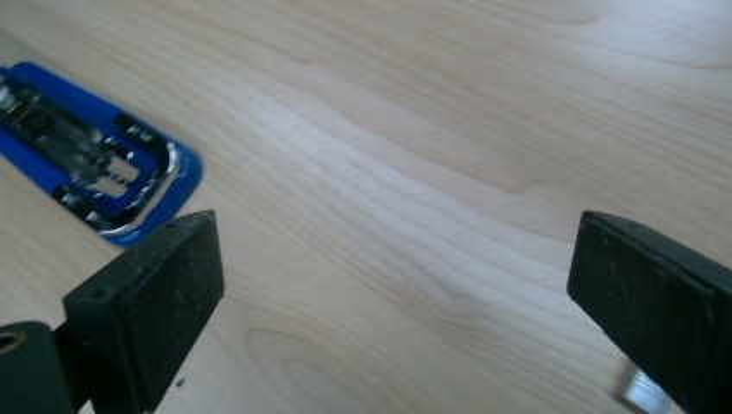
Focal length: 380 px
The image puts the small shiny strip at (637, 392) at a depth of 13.9 cm.
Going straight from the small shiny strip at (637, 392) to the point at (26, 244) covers 28.2 cm.
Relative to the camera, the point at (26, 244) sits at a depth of 18.8 cm.
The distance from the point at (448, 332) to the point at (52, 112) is 22.8 cm.
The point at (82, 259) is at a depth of 18.3 cm.
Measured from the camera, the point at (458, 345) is 15.5 cm away.
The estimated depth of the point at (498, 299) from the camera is 15.9 cm.
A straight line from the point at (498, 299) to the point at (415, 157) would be 7.4 cm long.
